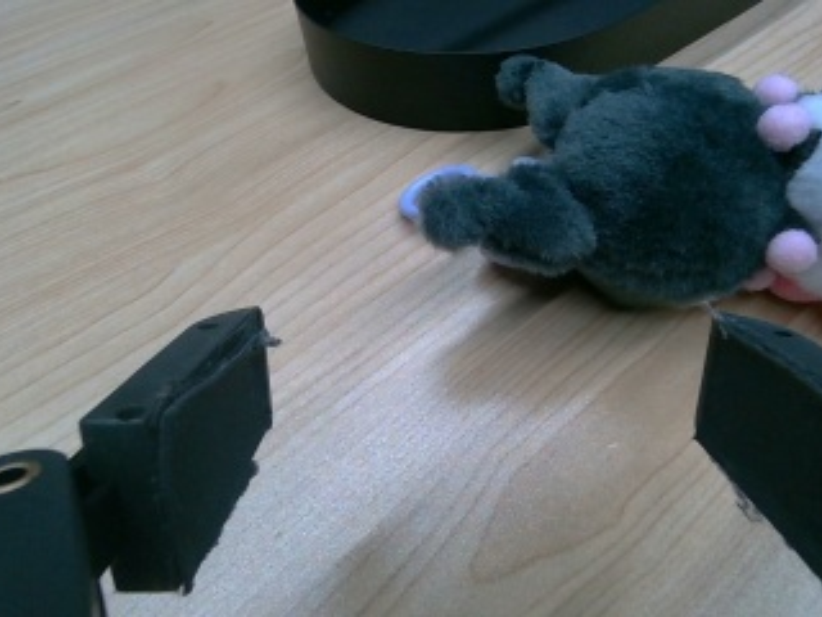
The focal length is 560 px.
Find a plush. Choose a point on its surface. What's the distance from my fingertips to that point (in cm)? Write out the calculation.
Where the fingertips would meet: at (476, 345), depth ≈ 11.4 cm
Plush: at (710, 186), depth ≈ 12.4 cm
Forward = object depth − fingertip depth = 12.4 − 11.4 = 1.0 cm
Right of the fingertips ≈ 5.3 cm
Down from the fingertips ≈ -3.5 cm
Straight-line distance = √(forward² + right² + down²) = √(1.0² + 5.3² + (-3.5)²) = 6.4 cm
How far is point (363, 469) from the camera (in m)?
0.134
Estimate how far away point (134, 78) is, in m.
0.256
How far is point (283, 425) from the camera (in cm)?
14.2
